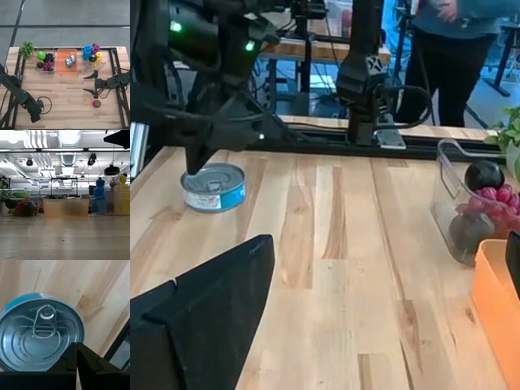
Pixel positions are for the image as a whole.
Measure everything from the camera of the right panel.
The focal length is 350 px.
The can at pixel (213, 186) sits 48.4 centimeters from the camera.
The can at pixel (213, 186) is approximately 8.1 centimeters in width.
